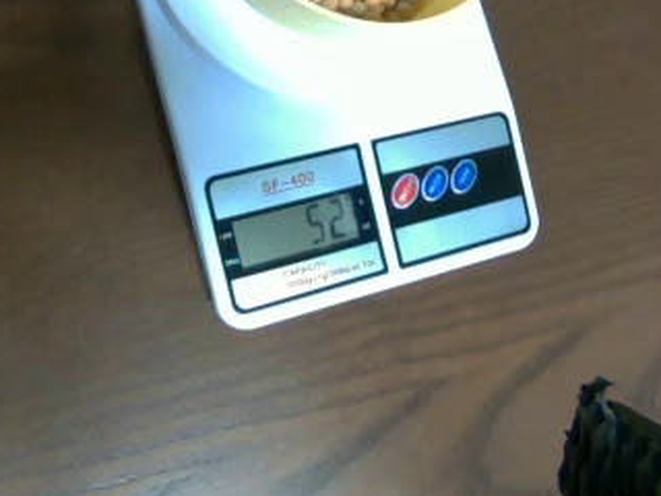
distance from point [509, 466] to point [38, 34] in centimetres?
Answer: 27.5
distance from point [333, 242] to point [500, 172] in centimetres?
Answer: 8.5
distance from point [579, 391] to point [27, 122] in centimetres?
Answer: 27.2
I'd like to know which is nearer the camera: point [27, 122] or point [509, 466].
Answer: point [27, 122]
